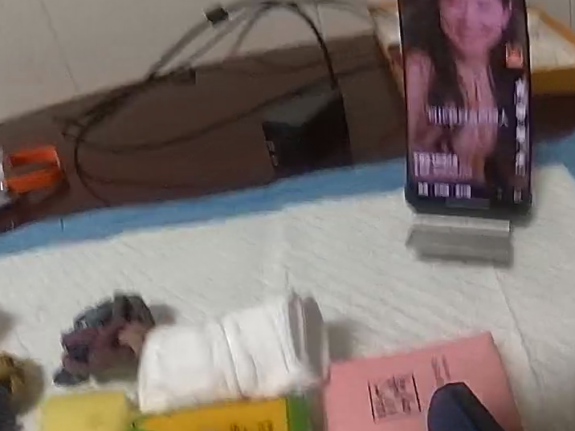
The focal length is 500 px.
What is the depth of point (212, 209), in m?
0.35
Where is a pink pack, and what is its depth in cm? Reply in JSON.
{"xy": [413, 410], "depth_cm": 15.9}
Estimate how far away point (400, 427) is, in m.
0.16
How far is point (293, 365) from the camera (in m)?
0.18
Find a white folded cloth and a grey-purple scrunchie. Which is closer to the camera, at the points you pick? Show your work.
White folded cloth: at (230, 363), depth ≈ 18.5 cm
Grey-purple scrunchie: at (104, 328), depth ≈ 23.7 cm
Comparison: 18.5 < 23.7
Closer to the camera: white folded cloth
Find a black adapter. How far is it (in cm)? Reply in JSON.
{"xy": [303, 136], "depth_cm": 34.7}
